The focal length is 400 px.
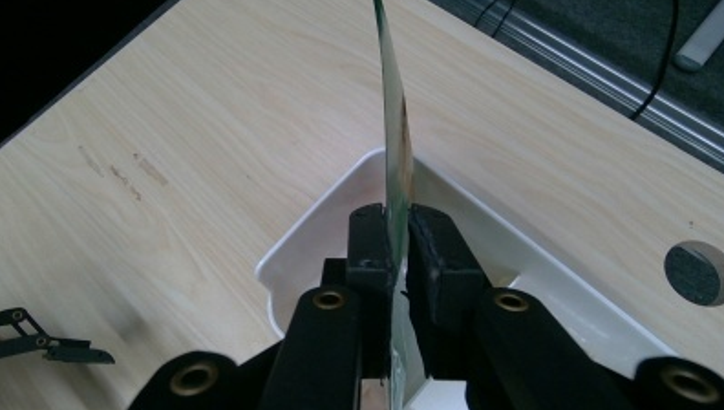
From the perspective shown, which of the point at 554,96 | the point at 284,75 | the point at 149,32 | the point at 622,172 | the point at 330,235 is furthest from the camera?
the point at 149,32

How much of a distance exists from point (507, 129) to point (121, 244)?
0.356m

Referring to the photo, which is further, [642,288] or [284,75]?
[284,75]

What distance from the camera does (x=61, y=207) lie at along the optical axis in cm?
36.4

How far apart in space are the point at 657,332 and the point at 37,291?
50.1cm

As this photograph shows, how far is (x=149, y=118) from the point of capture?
387mm

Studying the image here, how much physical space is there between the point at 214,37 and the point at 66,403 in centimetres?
35.8

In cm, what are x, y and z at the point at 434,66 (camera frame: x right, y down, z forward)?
(6.9, -13.2, 37.9)

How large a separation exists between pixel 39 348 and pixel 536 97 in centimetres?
42.8

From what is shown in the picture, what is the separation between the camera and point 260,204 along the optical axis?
347 millimetres

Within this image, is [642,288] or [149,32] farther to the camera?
[149,32]

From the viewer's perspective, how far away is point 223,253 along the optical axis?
33.6 cm

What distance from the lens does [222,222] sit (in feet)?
1.132

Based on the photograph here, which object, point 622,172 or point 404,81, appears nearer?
point 622,172

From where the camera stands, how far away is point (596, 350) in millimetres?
262

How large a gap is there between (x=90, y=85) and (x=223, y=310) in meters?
0.285

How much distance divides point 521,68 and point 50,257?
46.2cm

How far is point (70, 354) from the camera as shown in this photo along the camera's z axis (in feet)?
0.878

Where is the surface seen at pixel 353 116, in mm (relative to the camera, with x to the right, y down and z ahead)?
(-8, -82, 369)

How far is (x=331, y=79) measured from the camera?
15.14 inches

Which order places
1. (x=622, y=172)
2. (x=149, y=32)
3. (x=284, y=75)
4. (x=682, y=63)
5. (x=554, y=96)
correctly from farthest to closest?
(x=682, y=63) → (x=149, y=32) → (x=284, y=75) → (x=554, y=96) → (x=622, y=172)

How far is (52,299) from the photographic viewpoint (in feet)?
1.102

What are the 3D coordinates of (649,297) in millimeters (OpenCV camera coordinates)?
(216, 69, 298)
